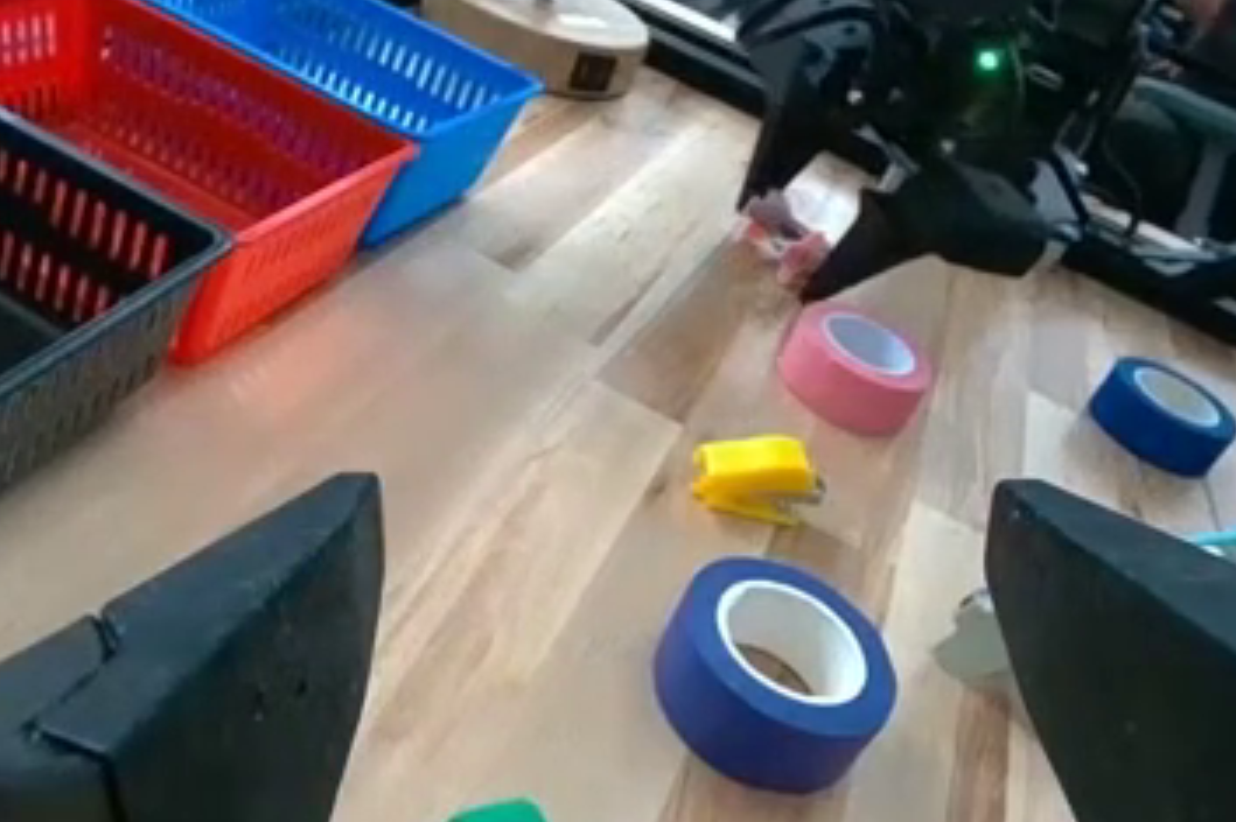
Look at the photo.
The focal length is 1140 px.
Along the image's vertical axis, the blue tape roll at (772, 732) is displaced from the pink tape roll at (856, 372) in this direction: down.
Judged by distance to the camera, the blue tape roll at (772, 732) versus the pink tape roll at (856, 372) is closer.
